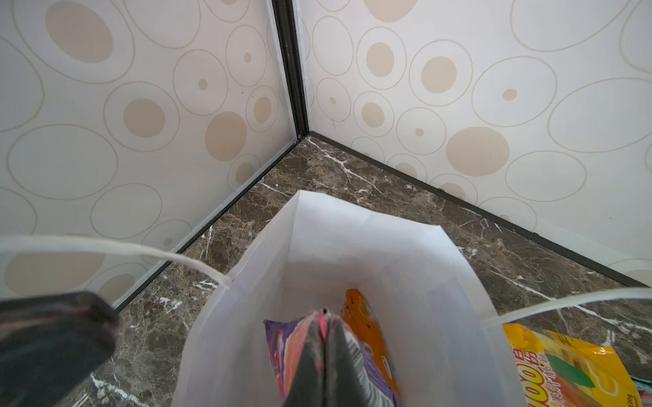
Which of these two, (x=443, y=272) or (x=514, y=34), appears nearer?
(x=443, y=272)

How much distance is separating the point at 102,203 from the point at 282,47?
1.459 feet

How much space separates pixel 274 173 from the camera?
22.56 inches

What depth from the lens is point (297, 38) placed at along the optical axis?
20.16 inches

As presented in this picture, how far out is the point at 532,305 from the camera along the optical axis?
37.4 cm

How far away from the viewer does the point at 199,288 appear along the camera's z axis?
1.380 feet

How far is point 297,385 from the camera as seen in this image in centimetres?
6.1

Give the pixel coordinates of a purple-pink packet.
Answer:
(278, 352)

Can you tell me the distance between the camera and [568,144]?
1.151ft

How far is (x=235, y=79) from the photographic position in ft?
1.53

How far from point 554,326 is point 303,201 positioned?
0.46 meters

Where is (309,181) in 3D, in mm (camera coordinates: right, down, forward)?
(-40, -46, 551)

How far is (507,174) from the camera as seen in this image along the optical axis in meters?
0.43

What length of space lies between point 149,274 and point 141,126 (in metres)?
0.29

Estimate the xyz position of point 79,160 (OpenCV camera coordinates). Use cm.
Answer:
(-35.1, -5.5, 32.4)

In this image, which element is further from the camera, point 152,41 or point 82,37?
point 152,41

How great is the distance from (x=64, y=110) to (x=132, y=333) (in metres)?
0.33

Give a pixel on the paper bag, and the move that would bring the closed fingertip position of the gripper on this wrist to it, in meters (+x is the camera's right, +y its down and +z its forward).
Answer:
(352, 239), offset (0.025, -0.018, 0.111)

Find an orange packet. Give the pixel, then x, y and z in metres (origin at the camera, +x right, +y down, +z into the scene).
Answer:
(363, 317), at (0.048, 0.138, 0.290)

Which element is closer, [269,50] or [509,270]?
[509,270]
